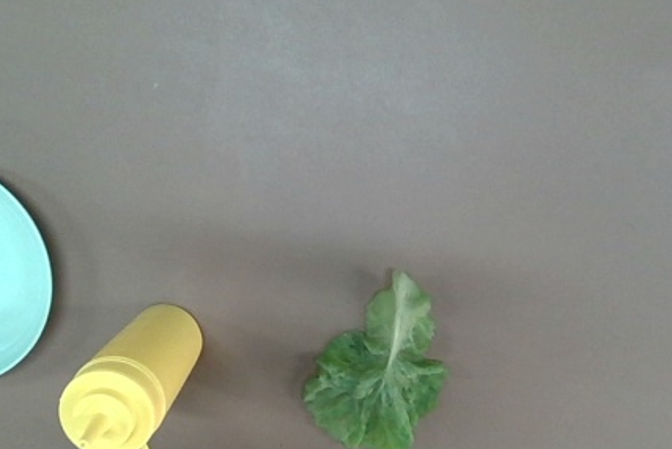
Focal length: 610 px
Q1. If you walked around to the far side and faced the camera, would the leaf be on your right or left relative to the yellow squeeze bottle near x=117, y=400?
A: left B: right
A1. A: left

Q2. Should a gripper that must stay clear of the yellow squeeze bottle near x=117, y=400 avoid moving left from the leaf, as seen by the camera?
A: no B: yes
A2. B: yes

